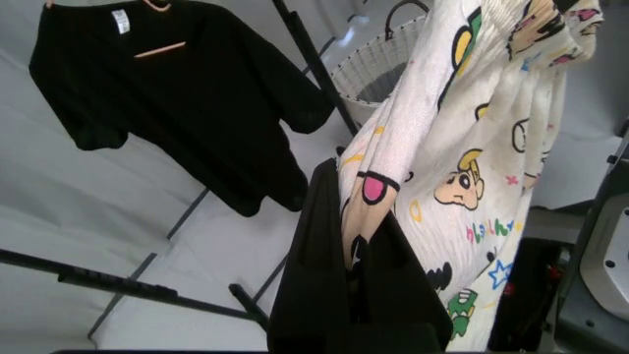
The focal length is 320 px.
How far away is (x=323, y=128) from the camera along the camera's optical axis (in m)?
1.527

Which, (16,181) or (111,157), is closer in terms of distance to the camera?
(16,181)

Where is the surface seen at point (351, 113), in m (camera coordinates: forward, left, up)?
(0.993, -0.119, 0.201)

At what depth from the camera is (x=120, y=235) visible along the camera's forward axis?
1.377 m

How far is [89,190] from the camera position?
4.124ft

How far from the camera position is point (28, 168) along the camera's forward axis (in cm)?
106.7

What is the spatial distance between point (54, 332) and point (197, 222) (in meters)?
0.729

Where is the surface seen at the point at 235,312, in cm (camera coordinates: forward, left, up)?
(104.2, 25.3, -43.6)

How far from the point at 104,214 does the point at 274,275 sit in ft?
2.499

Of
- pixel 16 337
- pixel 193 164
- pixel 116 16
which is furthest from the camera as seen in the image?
pixel 16 337

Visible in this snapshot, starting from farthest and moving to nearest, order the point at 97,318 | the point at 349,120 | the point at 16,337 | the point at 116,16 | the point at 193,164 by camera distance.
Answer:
the point at 97,318 > the point at 16,337 > the point at 349,120 > the point at 193,164 > the point at 116,16

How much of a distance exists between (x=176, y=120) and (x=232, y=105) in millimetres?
131

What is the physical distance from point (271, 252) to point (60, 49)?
991mm

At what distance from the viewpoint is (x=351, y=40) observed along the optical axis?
5.835ft

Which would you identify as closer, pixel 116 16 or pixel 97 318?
pixel 116 16

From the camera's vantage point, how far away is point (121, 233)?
138.2 centimetres

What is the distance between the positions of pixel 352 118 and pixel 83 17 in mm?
720

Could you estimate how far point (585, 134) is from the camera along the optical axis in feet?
3.469

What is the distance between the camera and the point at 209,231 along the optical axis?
59.62 inches

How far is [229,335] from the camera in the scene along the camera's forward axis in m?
1.228

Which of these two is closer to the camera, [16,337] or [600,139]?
[600,139]

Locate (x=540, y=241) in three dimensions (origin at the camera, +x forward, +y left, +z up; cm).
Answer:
(76.0, -54.2, -15.0)

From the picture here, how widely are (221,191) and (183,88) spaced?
14.83 inches
